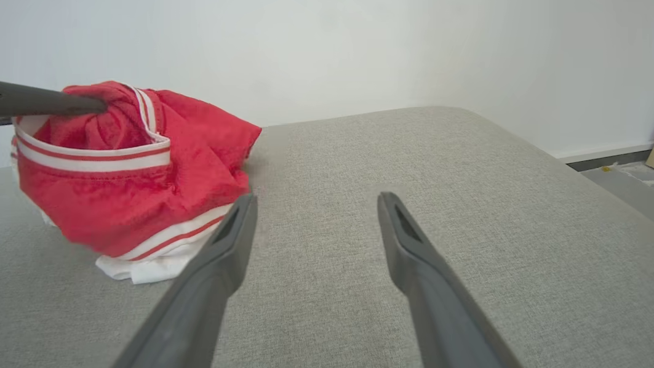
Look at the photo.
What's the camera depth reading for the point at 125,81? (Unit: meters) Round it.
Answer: about 0.61 meters
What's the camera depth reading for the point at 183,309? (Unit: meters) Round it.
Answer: about 0.06 meters
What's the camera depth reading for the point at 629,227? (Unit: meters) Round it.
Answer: about 0.25 meters
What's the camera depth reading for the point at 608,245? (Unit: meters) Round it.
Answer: about 0.24 meters
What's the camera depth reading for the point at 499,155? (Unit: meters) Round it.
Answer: about 0.37 meters
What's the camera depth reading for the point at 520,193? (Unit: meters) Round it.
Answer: about 0.30 meters
